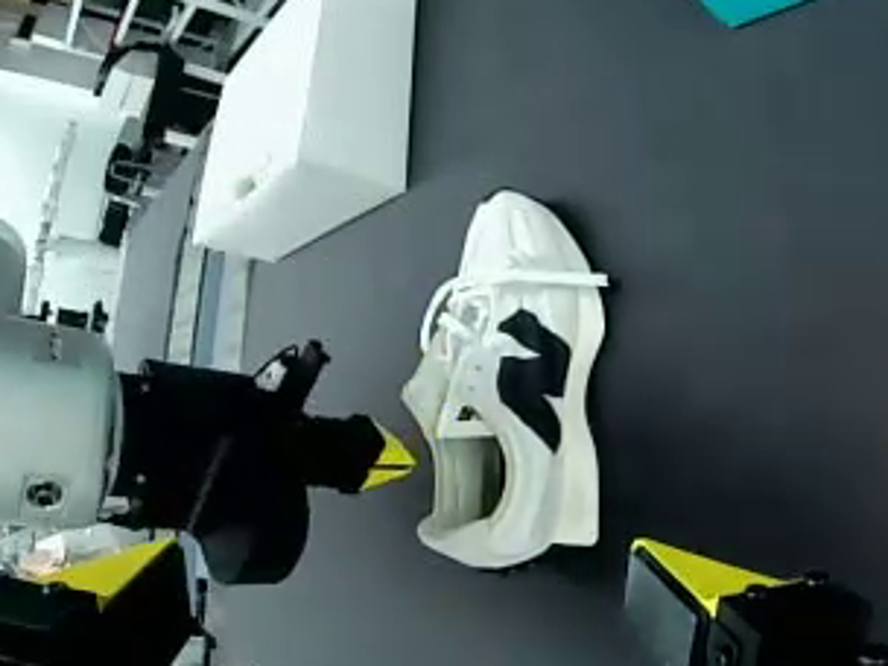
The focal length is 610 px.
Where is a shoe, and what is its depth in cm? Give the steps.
Location: (512, 337)
Opposite edges: (413, 376), (589, 383)
Size in pixels = √((589 - 413)² + (383 - 376)²) = 176 px
True size ≈ 12.7 cm
Depth = focal length · true size / size in pixels = 610 · 12.7 / 176 = 44.0 cm
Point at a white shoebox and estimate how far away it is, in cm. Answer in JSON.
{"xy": [311, 135], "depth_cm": 61.9}
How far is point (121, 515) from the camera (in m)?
0.271
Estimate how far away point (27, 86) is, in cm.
399.6
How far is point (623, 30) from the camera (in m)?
0.457
